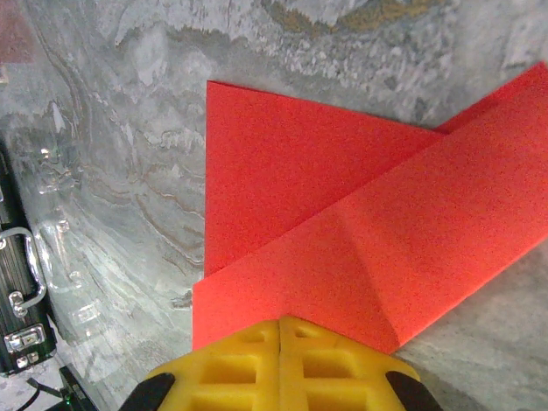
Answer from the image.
estimated depth of the point at (312, 30) - 2.6in
range to the point at (323, 111) - 2.7in
the point at (228, 93) camera range - 3.4in
the point at (159, 357) depth value - 7.2in
